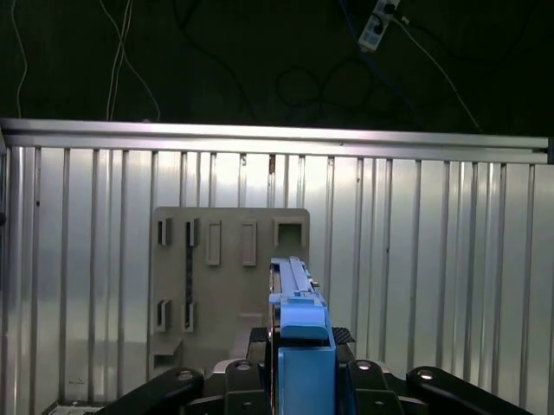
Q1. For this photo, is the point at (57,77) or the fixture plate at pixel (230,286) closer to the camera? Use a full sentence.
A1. In the comparison between the point at (57,77) and the fixture plate at pixel (230,286), the closer to the camera is the fixture plate at pixel (230,286).

